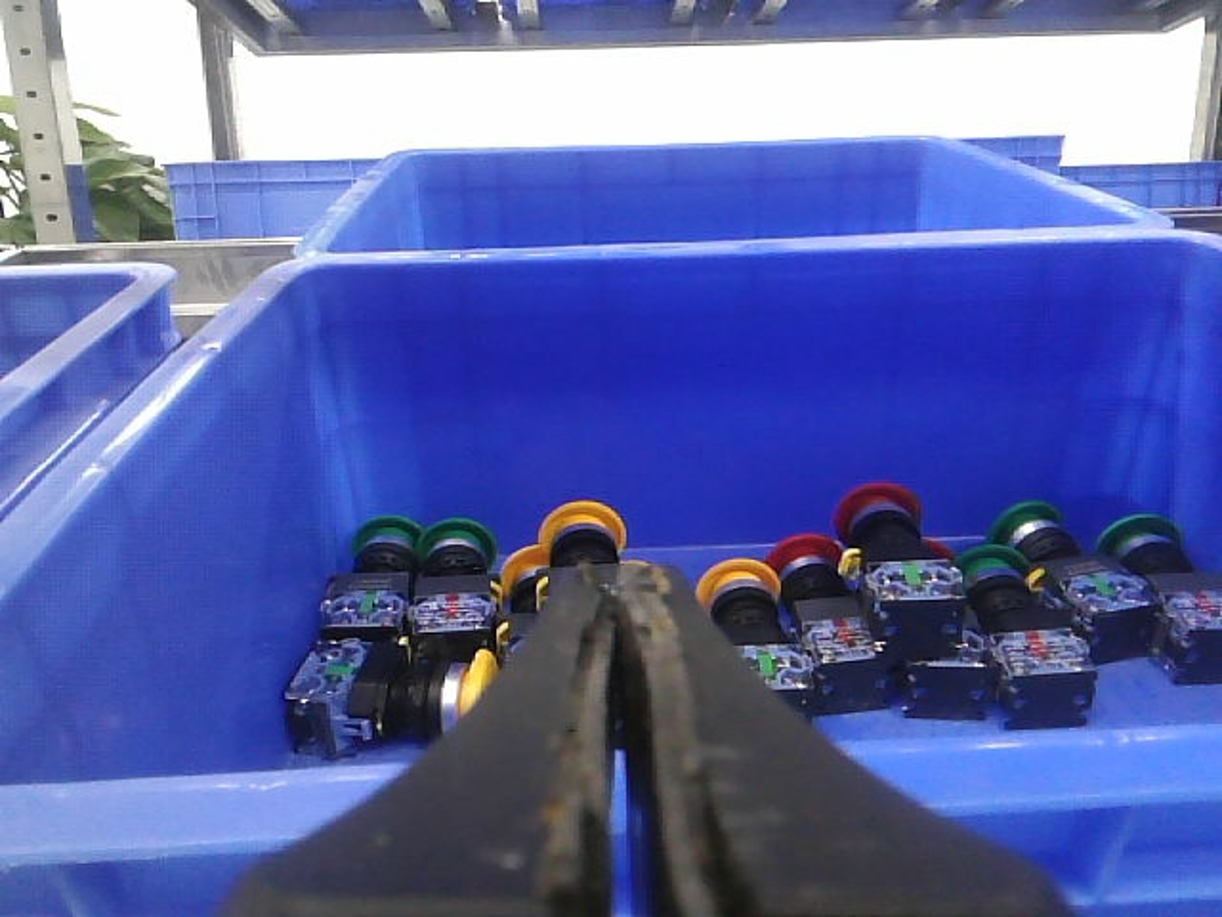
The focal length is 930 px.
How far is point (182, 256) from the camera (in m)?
1.05
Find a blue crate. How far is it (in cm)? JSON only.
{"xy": [592, 195], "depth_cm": 73.9}
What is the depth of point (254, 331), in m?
0.35
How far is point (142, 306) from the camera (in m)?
0.38
